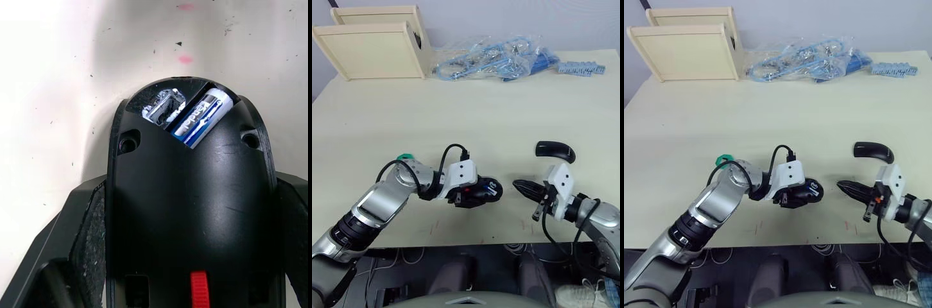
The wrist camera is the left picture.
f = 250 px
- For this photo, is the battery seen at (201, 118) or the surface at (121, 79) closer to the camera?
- the battery seen at (201, 118)
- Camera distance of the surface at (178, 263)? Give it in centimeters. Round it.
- 7 centimeters
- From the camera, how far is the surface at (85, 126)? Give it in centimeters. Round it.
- 12 centimeters
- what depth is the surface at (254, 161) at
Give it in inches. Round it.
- 3 inches
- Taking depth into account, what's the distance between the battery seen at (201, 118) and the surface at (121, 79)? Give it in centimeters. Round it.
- 6 centimeters
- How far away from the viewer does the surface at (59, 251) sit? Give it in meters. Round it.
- 0.06 meters
